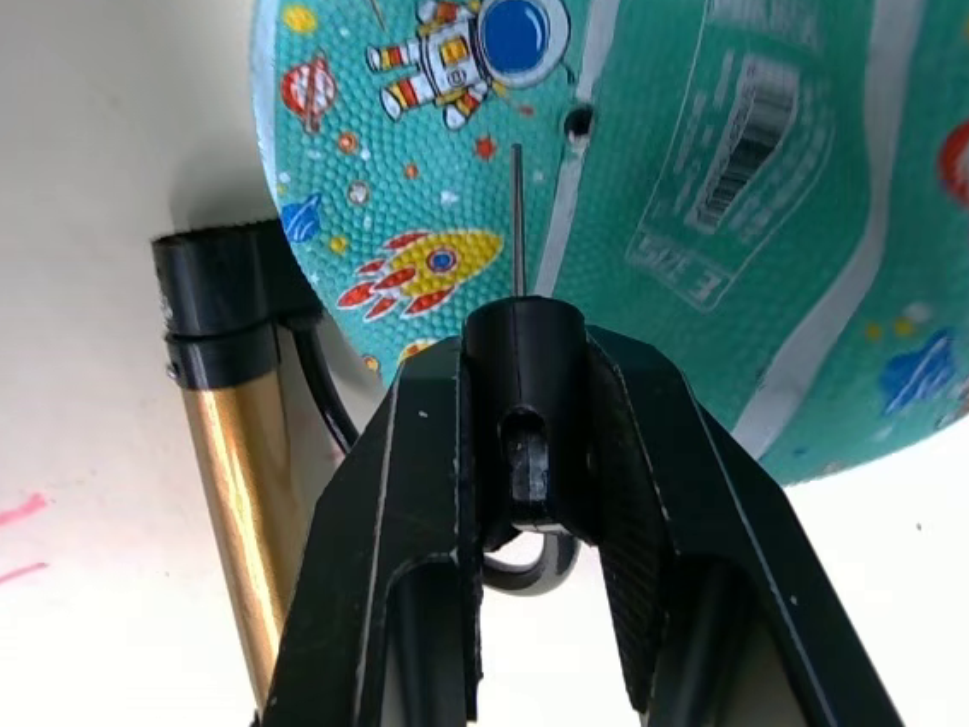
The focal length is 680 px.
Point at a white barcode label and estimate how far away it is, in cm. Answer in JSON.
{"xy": [764, 112], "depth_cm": 10.7}
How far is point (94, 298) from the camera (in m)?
0.176
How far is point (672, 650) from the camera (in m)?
0.063
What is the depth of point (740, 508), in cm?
6.3
